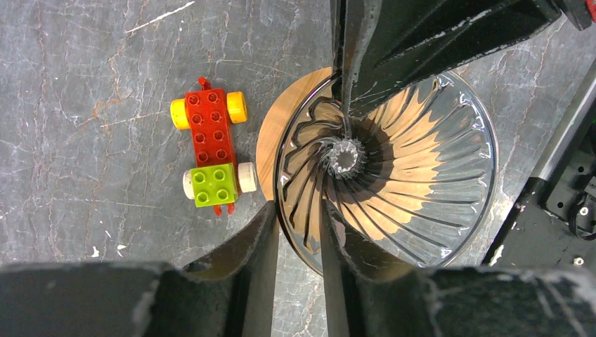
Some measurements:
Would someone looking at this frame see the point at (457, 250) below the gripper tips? Yes.
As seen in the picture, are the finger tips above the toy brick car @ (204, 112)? No.
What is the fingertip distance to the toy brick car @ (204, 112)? Roughly 151 mm.
